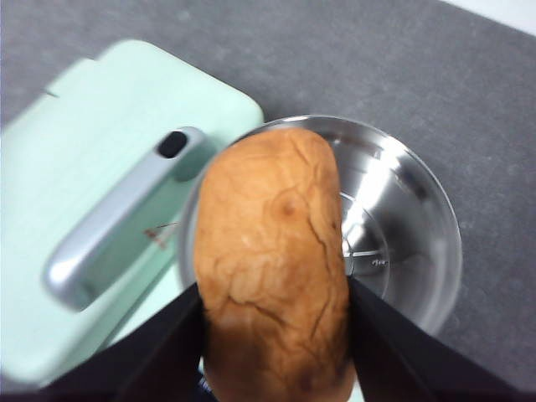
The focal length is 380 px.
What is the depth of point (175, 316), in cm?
9.4
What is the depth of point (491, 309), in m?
0.33
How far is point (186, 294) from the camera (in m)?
0.11
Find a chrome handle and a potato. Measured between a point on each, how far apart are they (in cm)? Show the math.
Chrome handle: at (113, 227), depth: about 23.0 cm
Potato: at (276, 264), depth: about 10.2 cm
Gap in the image plane: about 9.8 cm
Depth gap = 23.0 - 10.2 = 12.8 cm
Distance = sqrt(gap in the image plane^2 + depth gap^2) = sqrt(9.8^2 + 12.8^2) = 16.1 cm
